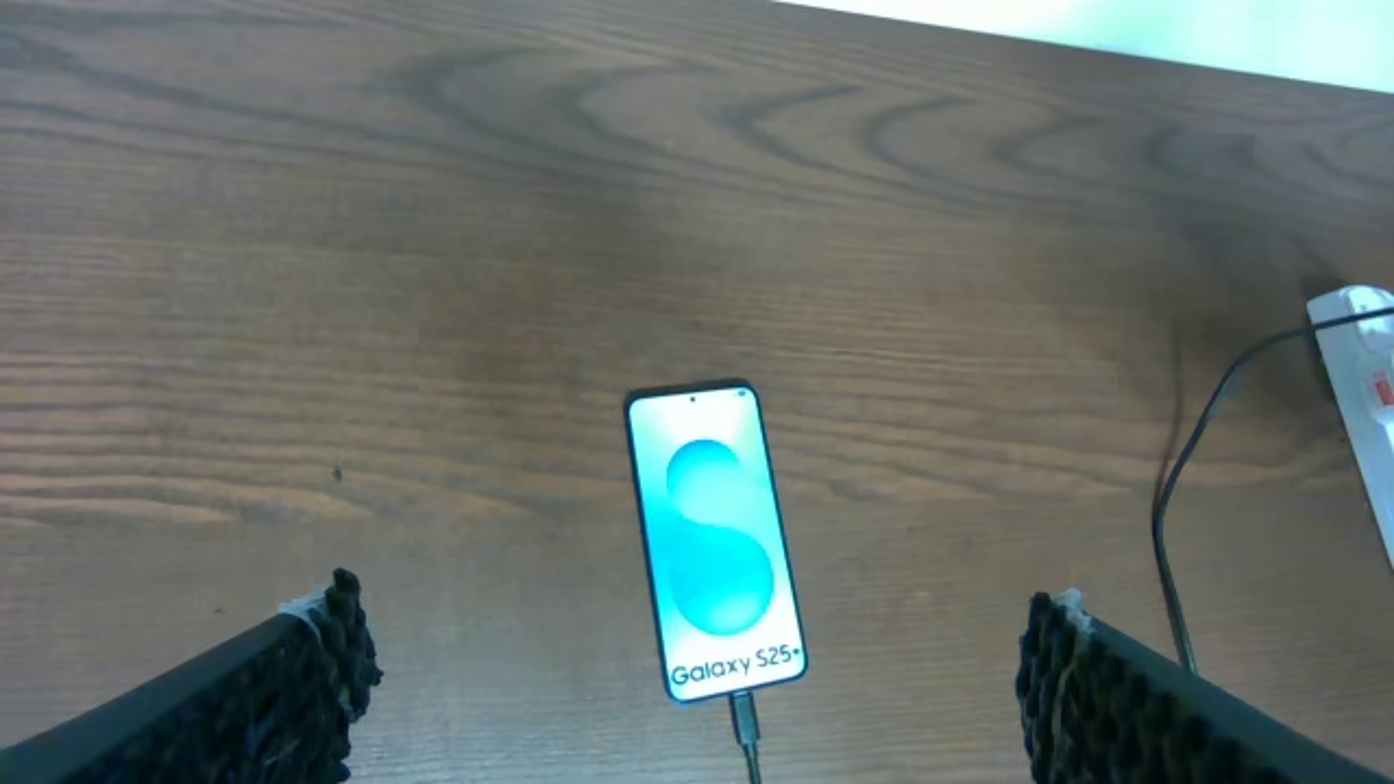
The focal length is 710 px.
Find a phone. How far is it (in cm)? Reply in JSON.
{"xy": [728, 621], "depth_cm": 35.9}
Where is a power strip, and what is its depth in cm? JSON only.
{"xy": [1358, 347], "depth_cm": 50.0}
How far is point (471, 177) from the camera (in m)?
0.403
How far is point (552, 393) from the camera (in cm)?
37.9
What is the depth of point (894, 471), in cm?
41.3
